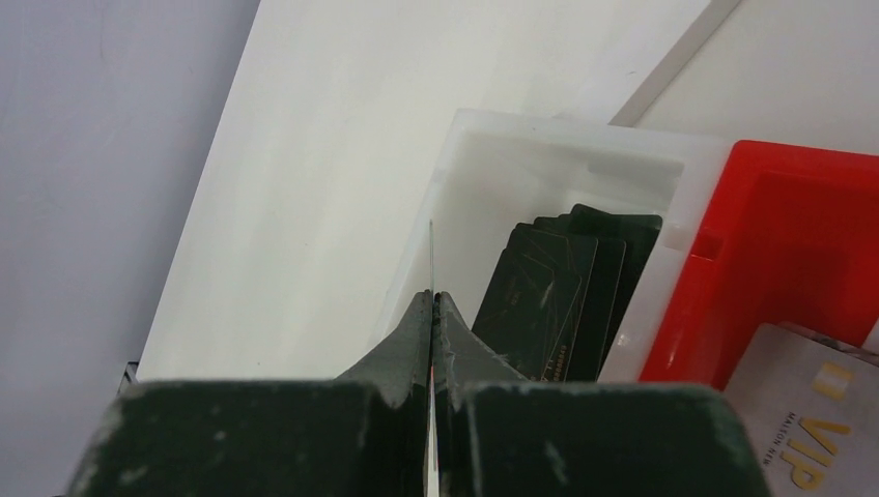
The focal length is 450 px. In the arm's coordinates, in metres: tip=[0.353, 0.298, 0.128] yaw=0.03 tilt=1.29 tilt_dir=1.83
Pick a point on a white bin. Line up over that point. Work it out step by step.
White bin: pixel (522, 166)
Spot straight below the gripper: (559, 332)
Error right in the picture ≈ -0.001 m
Error up in the picture ≈ 0.084 m
Picture right, in the arm's axes = (cos(yaw), sin(yaw)) = (cos(0.03), sin(0.03)) = (1.000, 0.030)
Picture up, in the arm's axes = (-sin(yaw), cos(yaw)) = (-0.030, 1.000)
Move = error right × picture right + error up × picture up = -0.001 × (1.000, 0.030) + 0.084 × (-0.030, 1.000) = (-0.004, 0.084) m
New position = tip + move = (0.353, 0.298) + (-0.004, 0.084) = (0.349, 0.382) m
Length of the move = √((-0.004)² + 0.084²) = 0.084 m
Lined up before the move (within 0.02 m)? 0.084 ≥ 0.02, so no
